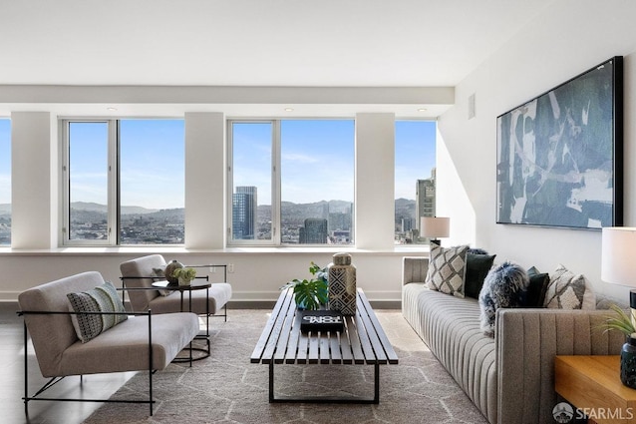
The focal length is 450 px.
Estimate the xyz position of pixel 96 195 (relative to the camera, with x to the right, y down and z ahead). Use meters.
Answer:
(-3.22, -0.25, 6.46)

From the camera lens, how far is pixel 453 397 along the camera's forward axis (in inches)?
117

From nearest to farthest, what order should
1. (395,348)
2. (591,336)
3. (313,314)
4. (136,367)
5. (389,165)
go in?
(591,336) < (136,367) < (313,314) < (395,348) < (389,165)

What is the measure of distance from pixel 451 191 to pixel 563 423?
3793 mm

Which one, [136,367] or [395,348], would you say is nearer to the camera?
[136,367]

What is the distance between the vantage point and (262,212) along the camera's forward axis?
6.48m

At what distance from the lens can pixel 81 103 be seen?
5618mm

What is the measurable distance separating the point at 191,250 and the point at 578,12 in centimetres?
493

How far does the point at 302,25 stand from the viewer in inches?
149

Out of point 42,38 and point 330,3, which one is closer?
point 330,3

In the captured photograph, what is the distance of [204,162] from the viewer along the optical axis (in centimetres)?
613

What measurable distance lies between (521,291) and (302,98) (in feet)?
12.4

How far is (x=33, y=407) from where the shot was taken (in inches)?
113

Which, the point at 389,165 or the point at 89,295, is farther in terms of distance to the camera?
the point at 389,165

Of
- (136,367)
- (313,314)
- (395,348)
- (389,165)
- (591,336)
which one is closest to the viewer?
(591,336)

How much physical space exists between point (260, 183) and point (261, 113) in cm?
100

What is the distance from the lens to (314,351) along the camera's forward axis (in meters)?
2.65

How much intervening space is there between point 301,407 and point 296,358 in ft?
1.62

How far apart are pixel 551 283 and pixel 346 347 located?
1325 millimetres

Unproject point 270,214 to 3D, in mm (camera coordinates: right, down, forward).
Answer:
(-690, 43, 6484)

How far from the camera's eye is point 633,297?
1.96 meters

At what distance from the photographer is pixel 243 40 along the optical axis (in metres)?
4.13

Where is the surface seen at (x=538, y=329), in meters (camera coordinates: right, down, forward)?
(1.13, 0.60, 2.27)
